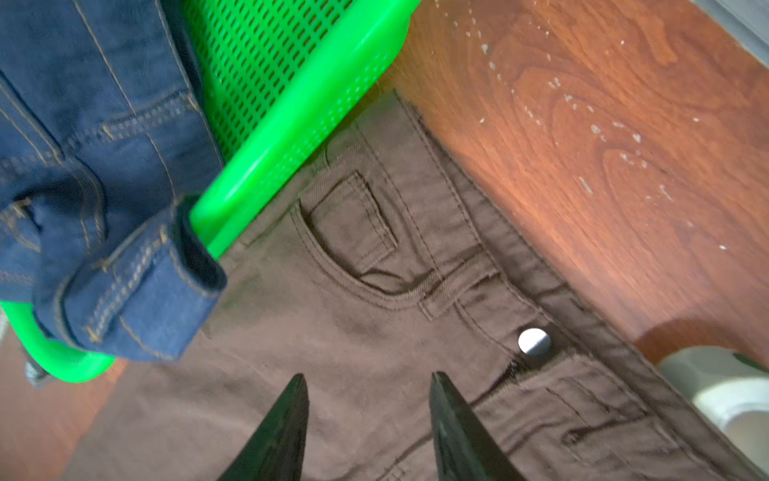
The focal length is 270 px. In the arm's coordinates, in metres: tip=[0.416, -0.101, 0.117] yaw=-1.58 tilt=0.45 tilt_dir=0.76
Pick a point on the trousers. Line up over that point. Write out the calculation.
Trousers: at (388, 281)
Where the gripper would land: (422, 295)
Gap right in the picture ~ -0.025 m
Gap up in the picture ~ 0.007 m
Picture right, in the arm's axes = (cos(yaw), sin(yaw)) = (cos(-1.58), sin(-1.58)) = (-0.009, -1.000)
Picture up, in the arm's axes = (-sin(yaw), cos(yaw)) = (1.000, -0.009)
Move = gap right * picture right + gap up * picture up = -0.025 * (-0.009, -1.000) + 0.007 * (1.000, -0.009) = (0.007, 0.025) m
New position = tip + move = (0.416, -0.101) + (0.007, 0.025) = (0.423, -0.076) m
Length of the move = sqrt(0.007**2 + 0.025**2) = 0.026 m
Lined up to begin with (within 0.02 m)? 0.026 >= 0.02, so no
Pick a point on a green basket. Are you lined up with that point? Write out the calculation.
Green basket: at (292, 59)
Where the gripper would land: (422, 295)
Gap right in the picture ~ -0.091 m
Gap up in the picture ~ 0.150 m
Picture right, in the arm's axes = (cos(yaw), sin(yaw)) = (cos(-1.58), sin(-1.58)) = (-0.009, -1.000)
Picture up, in the arm's axes = (-sin(yaw), cos(yaw)) = (1.000, -0.009)
Move = gap right * picture right + gap up * picture up = -0.091 * (-0.009, -1.000) + 0.150 * (1.000, -0.009) = (0.151, 0.090) m
New position = tip + move = (0.416, -0.101) + (0.151, 0.090) = (0.567, -0.011) m
Length of the move = sqrt(0.151**2 + 0.090**2) = 0.176 m
Lined up (within 0.02 m)? 0.176 >= 0.02, so no
